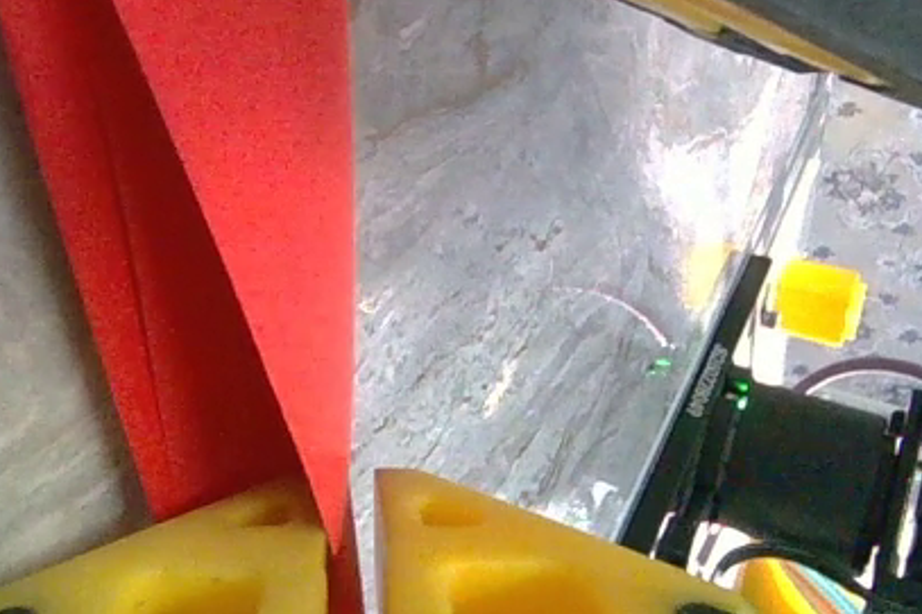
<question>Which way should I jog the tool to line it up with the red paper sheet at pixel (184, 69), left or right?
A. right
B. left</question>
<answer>B</answer>
